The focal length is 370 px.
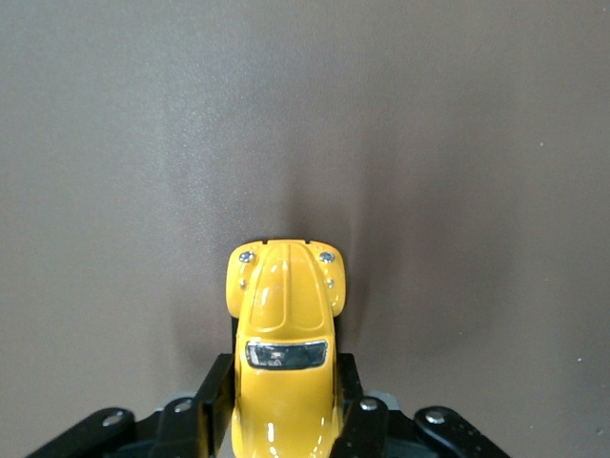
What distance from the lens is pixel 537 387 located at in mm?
175

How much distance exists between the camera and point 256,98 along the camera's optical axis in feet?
0.490

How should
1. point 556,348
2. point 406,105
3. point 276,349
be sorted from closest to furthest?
point 276,349 → point 406,105 → point 556,348

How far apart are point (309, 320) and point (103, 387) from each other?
0.106 metres

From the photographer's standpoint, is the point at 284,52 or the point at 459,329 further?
the point at 459,329

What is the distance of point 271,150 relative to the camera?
0.153 m

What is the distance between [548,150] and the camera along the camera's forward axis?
0.158 metres

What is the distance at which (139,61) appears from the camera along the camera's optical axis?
0.145m

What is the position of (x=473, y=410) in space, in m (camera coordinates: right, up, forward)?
(0.079, -0.085, 0.176)

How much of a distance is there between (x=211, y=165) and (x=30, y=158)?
7.3cm

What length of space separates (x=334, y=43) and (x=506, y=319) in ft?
0.469

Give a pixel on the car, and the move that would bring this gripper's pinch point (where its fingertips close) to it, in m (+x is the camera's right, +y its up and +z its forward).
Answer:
(286, 343), offset (0.003, 0.023, -0.035)

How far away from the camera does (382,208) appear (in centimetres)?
15.9

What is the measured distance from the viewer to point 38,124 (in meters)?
0.147

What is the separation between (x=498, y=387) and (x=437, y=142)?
0.119 m

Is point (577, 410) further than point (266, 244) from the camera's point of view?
Yes

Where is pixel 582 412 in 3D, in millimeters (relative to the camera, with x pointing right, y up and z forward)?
(134, -87, 178)

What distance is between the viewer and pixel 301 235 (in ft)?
0.522
